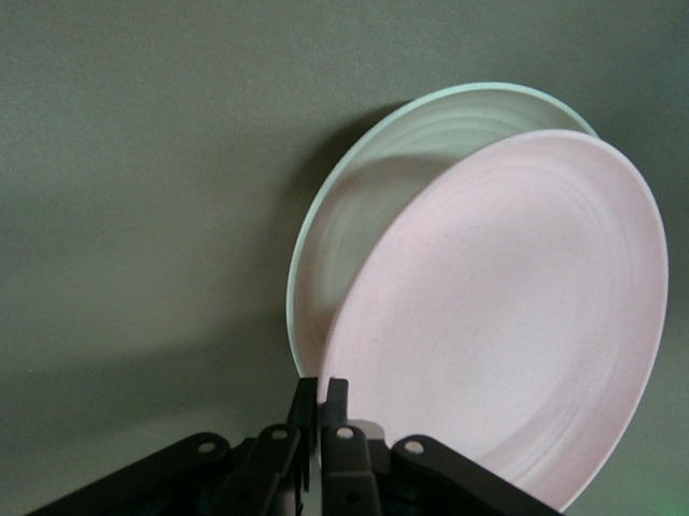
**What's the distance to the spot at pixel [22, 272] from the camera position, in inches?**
Around 6.7in.

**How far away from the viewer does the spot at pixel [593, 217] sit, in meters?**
Around 0.185m.

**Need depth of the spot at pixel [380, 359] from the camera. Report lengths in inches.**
Around 6.7in.

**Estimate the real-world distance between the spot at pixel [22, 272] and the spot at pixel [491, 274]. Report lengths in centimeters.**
Around 19.7cm.

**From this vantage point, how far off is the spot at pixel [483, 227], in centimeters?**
Around 17.4cm.

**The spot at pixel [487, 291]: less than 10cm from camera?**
No.

